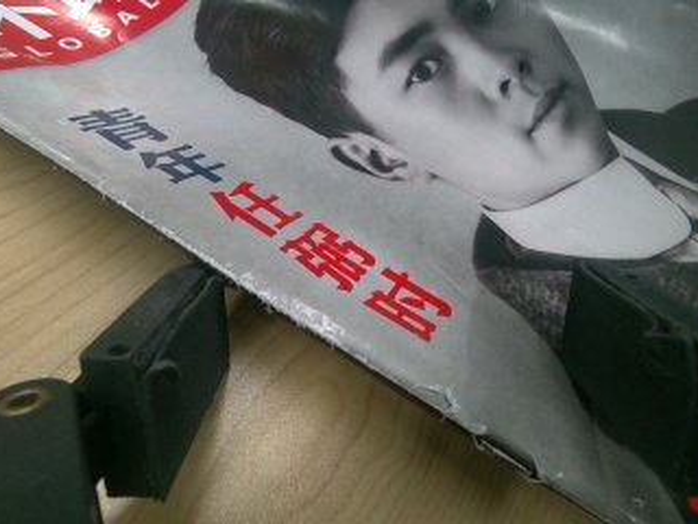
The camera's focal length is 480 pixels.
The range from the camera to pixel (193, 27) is one hundred forty-five millimetres.
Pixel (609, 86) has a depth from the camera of one hundred seventy-one millimetres.
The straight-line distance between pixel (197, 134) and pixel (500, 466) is ninety-six millimetres.
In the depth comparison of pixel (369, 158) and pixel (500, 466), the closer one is pixel (500, 466).
